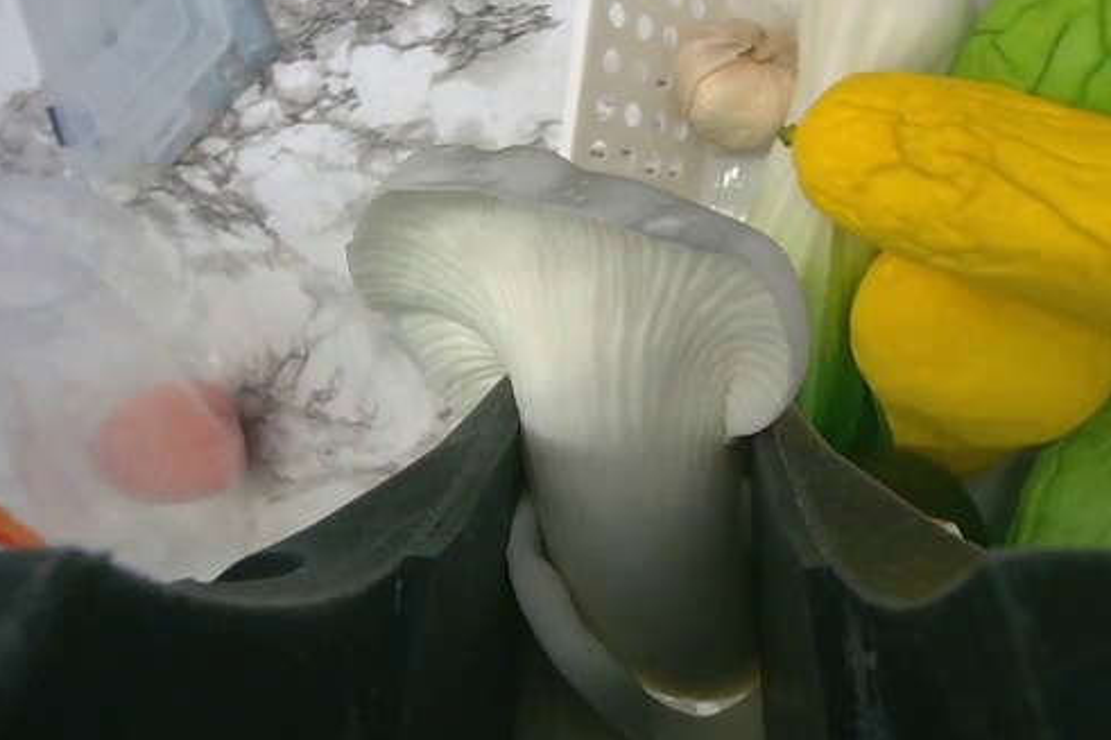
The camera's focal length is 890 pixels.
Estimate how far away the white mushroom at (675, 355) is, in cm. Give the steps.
Physical size ≈ 4.3 cm
Endpoints: (528, 456), (793, 275)
Size in pixels = √((793 - 528)² + (456 - 275)²) = 321 px
Depth = focal length · physical size / size in pixels = 890 · 4.3 / 321 = 11.9 cm
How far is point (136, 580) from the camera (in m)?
0.041
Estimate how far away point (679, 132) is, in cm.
33.0
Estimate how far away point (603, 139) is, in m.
0.290
